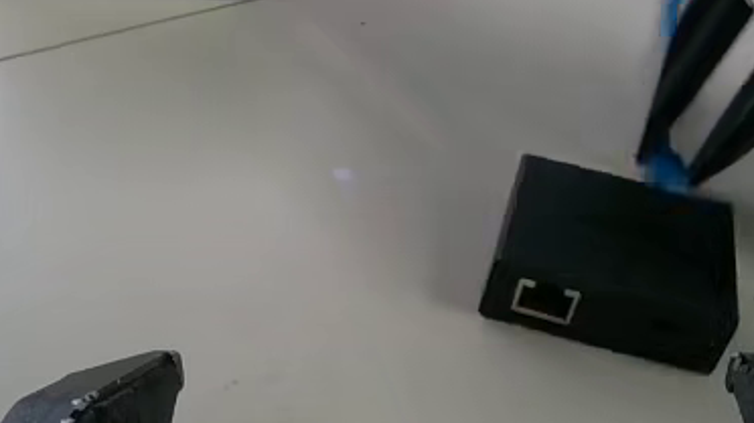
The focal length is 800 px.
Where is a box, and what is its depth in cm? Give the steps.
Position in the image: (613, 264)
Opposite edges: (501, 235), (735, 293)
Size in the image = √((735 − 501)² + (293 − 235)²) = 241 px
Real size ≈ 5.4 cm
Depth = focal length × real size / size in the image = 800 × 5.4 / 241 = 17.9 cm
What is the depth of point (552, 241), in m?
0.181
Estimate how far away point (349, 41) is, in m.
0.247
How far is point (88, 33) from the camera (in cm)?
23.1
